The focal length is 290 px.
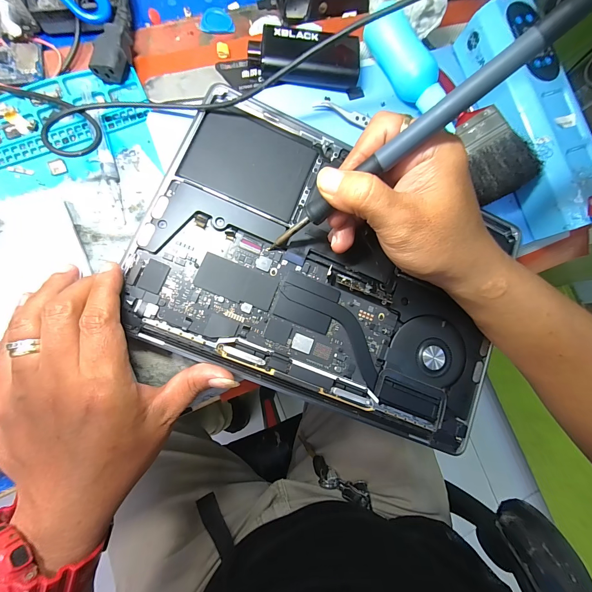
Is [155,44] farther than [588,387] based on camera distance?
Yes

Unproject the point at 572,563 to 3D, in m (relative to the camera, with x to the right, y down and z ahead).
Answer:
(0.347, 0.335, 0.366)

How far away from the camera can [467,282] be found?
0.193 meters

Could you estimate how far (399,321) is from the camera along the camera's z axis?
240 millimetres

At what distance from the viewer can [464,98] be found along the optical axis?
5.68 inches

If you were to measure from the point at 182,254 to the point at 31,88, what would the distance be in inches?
7.05

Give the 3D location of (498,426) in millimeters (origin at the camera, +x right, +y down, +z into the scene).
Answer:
(748, 482, 1080)

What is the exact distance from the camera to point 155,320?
208 millimetres

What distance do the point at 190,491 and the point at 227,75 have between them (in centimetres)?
52.0

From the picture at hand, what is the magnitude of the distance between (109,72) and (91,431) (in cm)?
25.8

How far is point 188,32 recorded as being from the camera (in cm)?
26.2

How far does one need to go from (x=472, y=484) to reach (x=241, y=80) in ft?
4.749

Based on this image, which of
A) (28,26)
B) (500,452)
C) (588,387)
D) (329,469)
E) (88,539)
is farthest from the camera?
(500,452)

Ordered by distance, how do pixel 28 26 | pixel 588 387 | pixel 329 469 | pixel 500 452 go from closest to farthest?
1. pixel 588 387
2. pixel 28 26
3. pixel 329 469
4. pixel 500 452

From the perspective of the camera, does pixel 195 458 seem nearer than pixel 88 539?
No

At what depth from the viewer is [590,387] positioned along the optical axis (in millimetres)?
209

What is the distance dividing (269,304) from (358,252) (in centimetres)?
8.4

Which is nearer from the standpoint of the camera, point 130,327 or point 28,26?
point 130,327

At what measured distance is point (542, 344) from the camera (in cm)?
20.6

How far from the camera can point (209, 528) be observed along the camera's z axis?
35.9cm

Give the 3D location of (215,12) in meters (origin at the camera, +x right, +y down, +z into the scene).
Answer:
(-0.073, -0.255, 0.263)

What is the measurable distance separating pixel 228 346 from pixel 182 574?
0.371m

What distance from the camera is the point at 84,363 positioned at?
0.171 m
